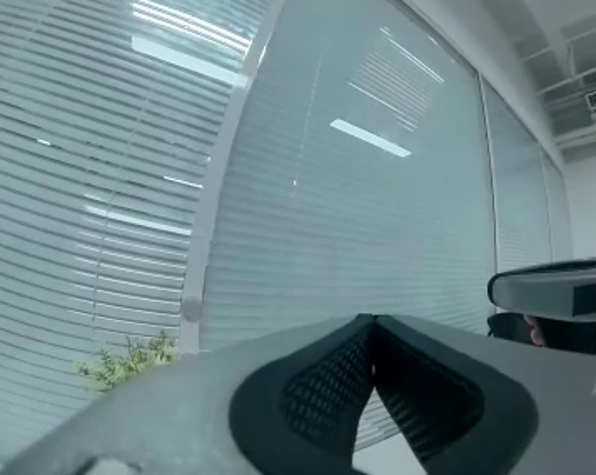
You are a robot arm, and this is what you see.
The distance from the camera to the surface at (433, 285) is 68.2 centimetres.
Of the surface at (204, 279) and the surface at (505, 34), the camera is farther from the surface at (505, 34).
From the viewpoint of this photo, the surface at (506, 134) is 102.3 centimetres away.
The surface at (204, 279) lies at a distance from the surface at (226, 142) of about 25.7 centimetres.
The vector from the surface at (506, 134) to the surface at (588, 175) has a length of 197.7 centimetres.
